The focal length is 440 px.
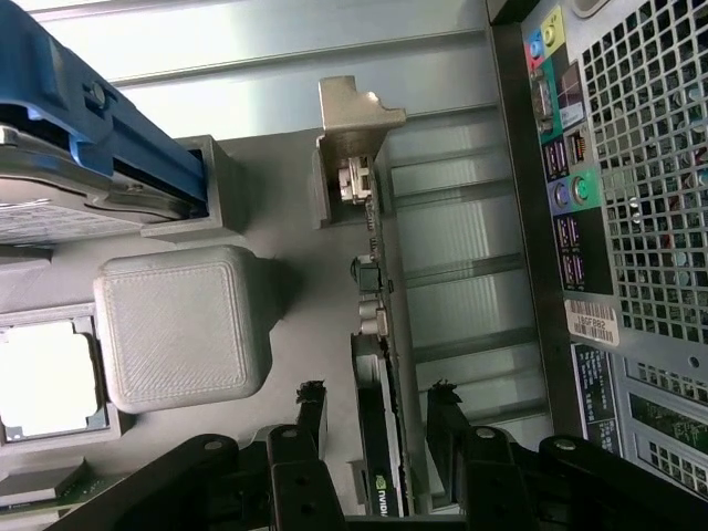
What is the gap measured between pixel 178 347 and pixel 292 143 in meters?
0.161

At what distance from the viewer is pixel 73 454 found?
0.700 feet

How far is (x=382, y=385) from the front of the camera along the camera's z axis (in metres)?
0.145

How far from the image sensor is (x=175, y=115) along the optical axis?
0.720 ft

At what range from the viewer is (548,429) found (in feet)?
0.754

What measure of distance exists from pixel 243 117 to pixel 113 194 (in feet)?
0.377

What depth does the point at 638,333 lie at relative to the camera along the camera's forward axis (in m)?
0.167

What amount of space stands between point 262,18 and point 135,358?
203 mm

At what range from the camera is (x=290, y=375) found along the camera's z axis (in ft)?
0.727

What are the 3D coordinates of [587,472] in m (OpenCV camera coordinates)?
(0.048, 0.041, 0.088)

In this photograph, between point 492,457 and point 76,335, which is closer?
point 492,457

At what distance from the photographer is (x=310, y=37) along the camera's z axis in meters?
0.221

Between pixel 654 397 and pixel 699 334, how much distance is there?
0.062m

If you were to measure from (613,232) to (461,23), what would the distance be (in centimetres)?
13.2

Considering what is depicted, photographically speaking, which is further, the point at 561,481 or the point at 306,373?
the point at 306,373

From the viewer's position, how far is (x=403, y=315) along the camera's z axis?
22.4 centimetres

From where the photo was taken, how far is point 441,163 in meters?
0.225

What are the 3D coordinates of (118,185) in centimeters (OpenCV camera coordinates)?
(-6.3, -2.3, 11.7)

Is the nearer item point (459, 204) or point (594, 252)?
point (594, 252)

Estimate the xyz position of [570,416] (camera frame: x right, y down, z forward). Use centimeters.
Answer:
(10.9, 7.3, 21.7)

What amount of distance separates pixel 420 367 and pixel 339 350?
44 mm

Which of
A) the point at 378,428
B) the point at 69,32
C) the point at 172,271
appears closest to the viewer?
the point at 172,271

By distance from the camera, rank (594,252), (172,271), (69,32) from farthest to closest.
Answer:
(69,32) > (594,252) > (172,271)
